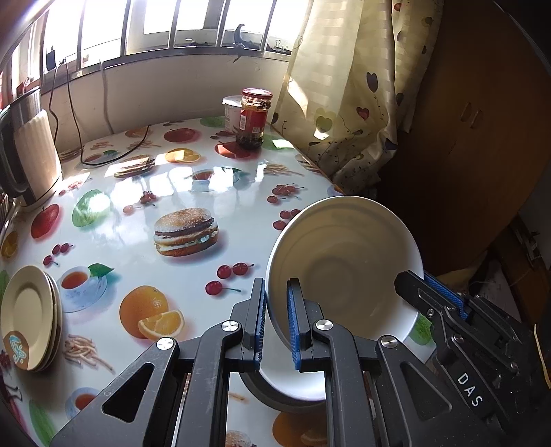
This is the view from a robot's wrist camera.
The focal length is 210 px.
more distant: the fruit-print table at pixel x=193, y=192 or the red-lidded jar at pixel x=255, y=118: the red-lidded jar
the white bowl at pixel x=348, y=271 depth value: 15.8 centimeters
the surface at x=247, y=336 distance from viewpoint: 7.4 centimeters
